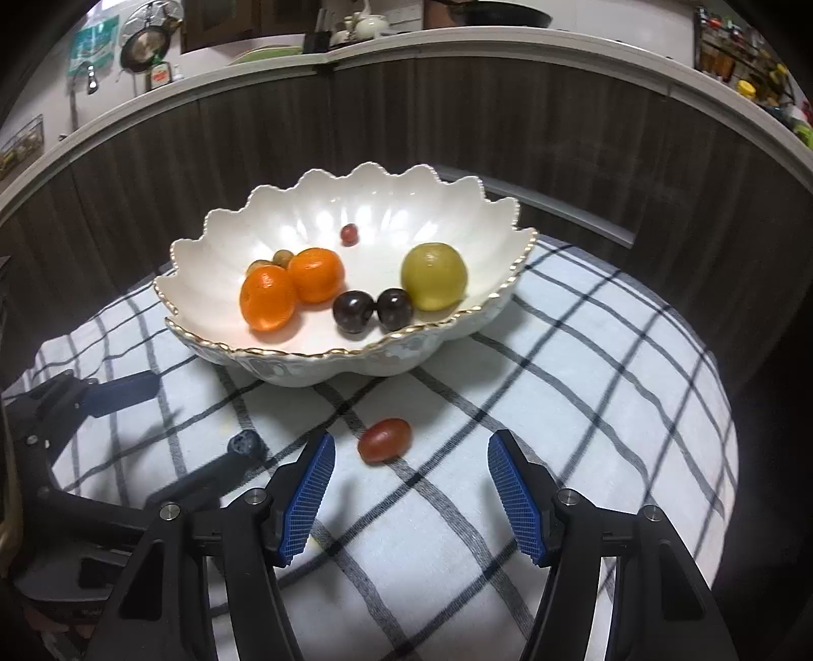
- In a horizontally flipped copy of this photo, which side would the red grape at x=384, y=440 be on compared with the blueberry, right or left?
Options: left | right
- left
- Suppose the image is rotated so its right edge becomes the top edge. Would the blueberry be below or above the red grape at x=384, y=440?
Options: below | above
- below
